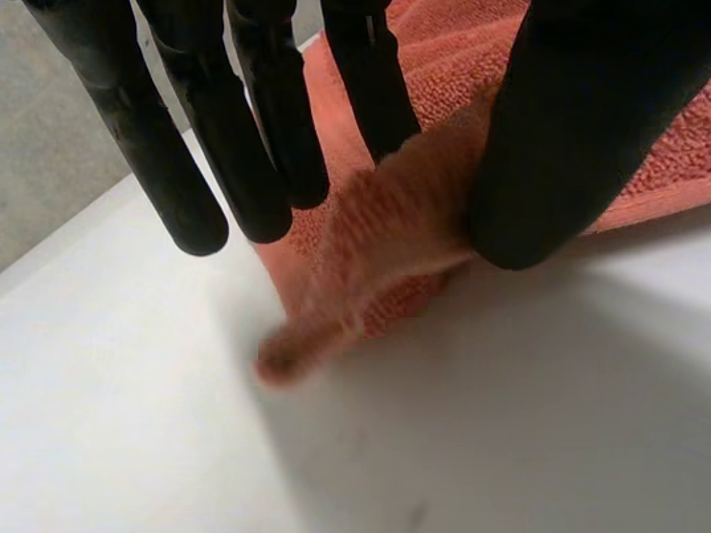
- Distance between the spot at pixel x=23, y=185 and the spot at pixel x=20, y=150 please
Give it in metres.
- around 0.040 metres
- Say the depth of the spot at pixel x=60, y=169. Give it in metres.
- around 0.584 metres
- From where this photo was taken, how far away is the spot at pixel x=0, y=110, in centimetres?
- around 54.2 centimetres
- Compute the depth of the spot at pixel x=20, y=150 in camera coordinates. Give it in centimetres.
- around 56.2 centimetres
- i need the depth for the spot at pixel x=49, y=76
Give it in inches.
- around 21.6 inches
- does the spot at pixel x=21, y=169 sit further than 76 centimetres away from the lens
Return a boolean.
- false
